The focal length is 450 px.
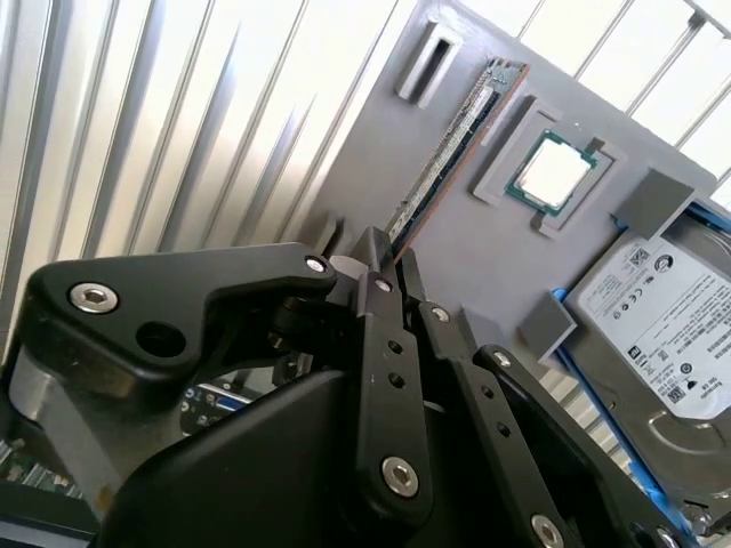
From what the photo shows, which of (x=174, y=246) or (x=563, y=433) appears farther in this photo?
(x=174, y=246)

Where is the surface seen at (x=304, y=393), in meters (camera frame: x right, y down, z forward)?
(-0.010, 0.021, 0.079)

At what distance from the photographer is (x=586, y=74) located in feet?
0.781

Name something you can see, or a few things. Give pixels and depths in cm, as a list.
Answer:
- processor (552,171): 24.5 cm
- grey fixture (481,268): 28.6 cm

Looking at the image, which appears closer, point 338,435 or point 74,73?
point 338,435

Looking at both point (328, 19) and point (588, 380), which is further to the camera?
point (588, 380)

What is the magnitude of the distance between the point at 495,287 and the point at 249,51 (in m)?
0.198

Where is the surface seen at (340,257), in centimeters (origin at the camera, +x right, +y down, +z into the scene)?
(-0.7, -0.5, 13.5)

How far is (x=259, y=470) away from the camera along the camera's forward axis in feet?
0.201

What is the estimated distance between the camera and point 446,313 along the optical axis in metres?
0.132

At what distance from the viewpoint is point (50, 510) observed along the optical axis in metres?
0.198

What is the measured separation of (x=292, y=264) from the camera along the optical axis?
0.107 metres

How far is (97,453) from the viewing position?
60 mm

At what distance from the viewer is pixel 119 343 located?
2.43 inches

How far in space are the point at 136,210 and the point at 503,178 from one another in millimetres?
212

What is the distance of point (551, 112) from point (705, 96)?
0.095 meters

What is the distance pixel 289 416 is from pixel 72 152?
24.8 centimetres

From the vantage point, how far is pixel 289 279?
10.1 cm
